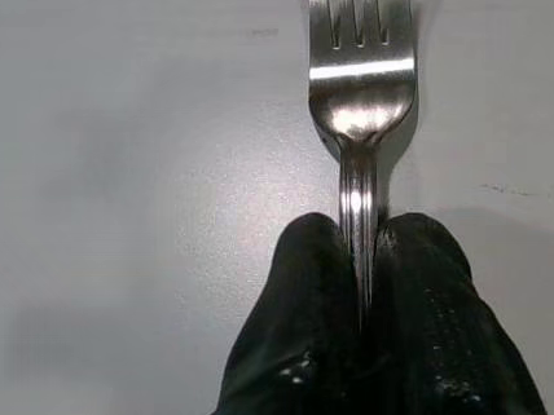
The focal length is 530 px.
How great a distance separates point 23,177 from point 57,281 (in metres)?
0.03

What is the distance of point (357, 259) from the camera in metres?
0.10

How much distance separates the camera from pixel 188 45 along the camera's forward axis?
13.2cm

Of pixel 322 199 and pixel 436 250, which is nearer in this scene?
pixel 436 250

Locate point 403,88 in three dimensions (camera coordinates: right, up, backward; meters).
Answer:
(0.026, 0.024, -0.104)

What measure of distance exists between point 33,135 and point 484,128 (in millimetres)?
108

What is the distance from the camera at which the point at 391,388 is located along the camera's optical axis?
0.223 feet

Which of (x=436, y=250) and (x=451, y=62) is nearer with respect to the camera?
(x=436, y=250)

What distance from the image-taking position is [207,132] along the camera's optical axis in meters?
0.12

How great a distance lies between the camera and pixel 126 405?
0.370 feet

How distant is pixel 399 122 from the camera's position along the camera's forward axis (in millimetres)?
104

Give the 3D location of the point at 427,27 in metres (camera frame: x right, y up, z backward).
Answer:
(0.036, 0.042, -0.120)

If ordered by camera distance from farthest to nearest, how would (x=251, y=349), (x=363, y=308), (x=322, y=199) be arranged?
(x=322, y=199)
(x=363, y=308)
(x=251, y=349)

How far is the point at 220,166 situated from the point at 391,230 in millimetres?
48

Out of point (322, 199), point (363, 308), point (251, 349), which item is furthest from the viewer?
point (322, 199)

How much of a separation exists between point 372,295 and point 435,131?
0.146 feet

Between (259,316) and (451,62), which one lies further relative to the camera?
(451,62)

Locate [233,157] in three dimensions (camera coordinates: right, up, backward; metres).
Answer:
(-0.010, 0.012, -0.122)

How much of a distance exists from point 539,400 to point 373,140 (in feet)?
0.19

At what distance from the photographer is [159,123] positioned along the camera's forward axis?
0.13 meters

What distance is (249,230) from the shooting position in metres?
0.12

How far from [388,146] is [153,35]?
67 millimetres

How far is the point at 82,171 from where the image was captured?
0.423ft
